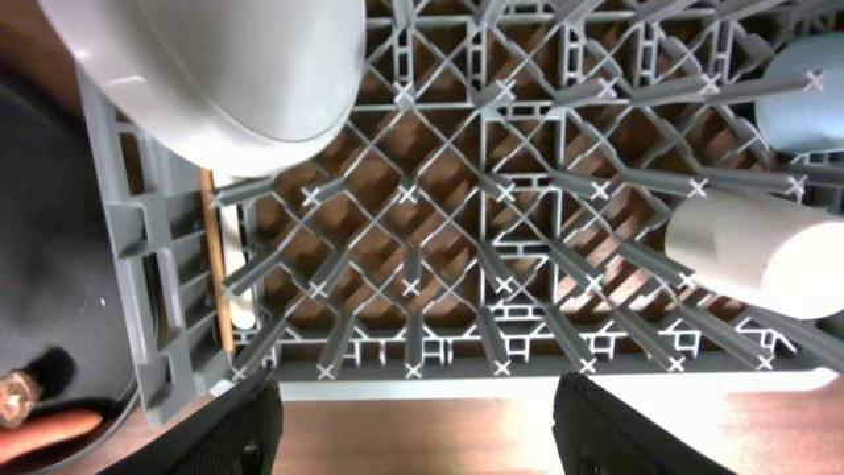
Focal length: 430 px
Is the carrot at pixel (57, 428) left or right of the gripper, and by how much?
left 11.8 inches
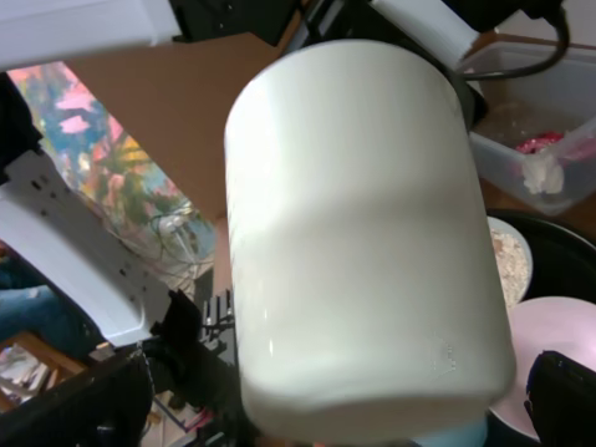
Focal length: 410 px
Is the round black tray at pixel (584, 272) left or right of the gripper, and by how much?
right 9.5 inches
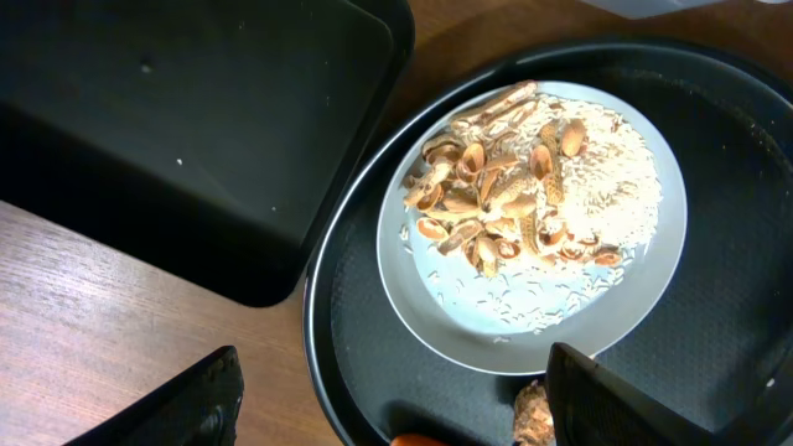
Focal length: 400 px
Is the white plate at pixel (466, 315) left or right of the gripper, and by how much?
right 1.9 inches
